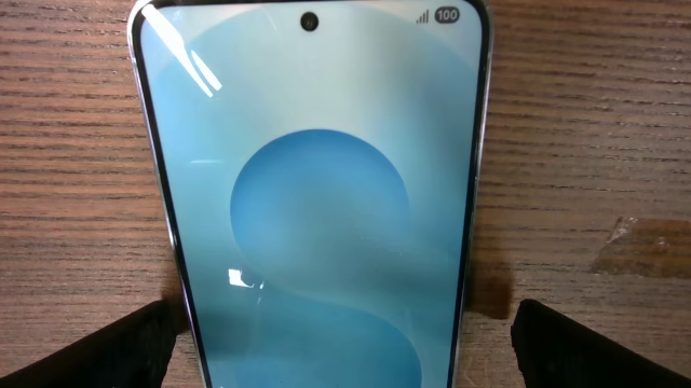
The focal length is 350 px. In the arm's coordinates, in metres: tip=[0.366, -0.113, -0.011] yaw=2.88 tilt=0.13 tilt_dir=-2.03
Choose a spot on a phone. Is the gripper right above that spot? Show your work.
Phone: pixel (315, 97)
Where the gripper would land: (342, 318)
Gap right in the picture ≈ -0.006 m
Gap up in the picture ≈ 0.058 m
Picture right, in the arm's axes = (cos(yaw), sin(yaw)) = (cos(2.88), sin(2.88)) = (-0.966, 0.259)
Picture up, in the arm's axes = (-sin(yaw), cos(yaw)) = (-0.259, -0.966)
Move = gap right × picture right + gap up × picture up = -0.006 × (-0.966, 0.259) + 0.058 × (-0.259, -0.966) = (-0.009, -0.058) m
Goal = tip + move = (0.366, -0.113) + (-0.009, -0.058) = (0.357, -0.171) m
Length of the move = √((-0.009)² + (-0.058)²) = 0.059 m
Lined up (within 0.02 m)? 0.059 ≥ 0.02, so no
